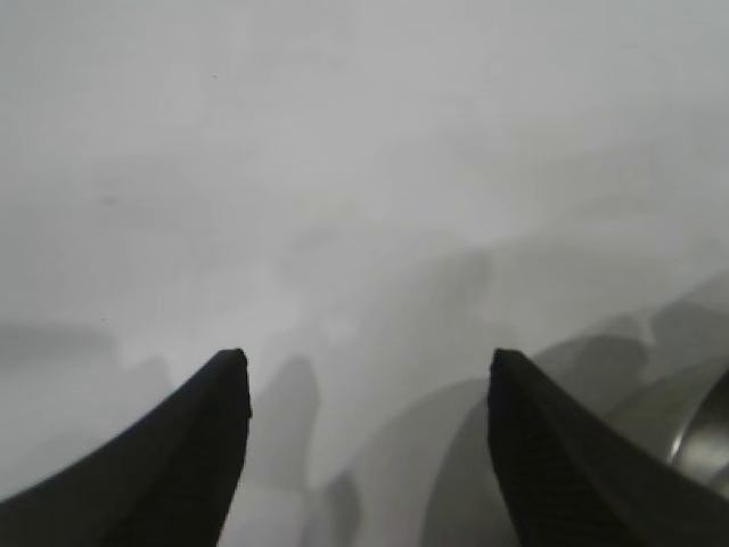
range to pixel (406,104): 0.304 m
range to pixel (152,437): 0.085 m
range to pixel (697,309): 0.339 m
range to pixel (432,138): 0.304 m
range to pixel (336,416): 0.242 m
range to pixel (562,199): 0.324 m
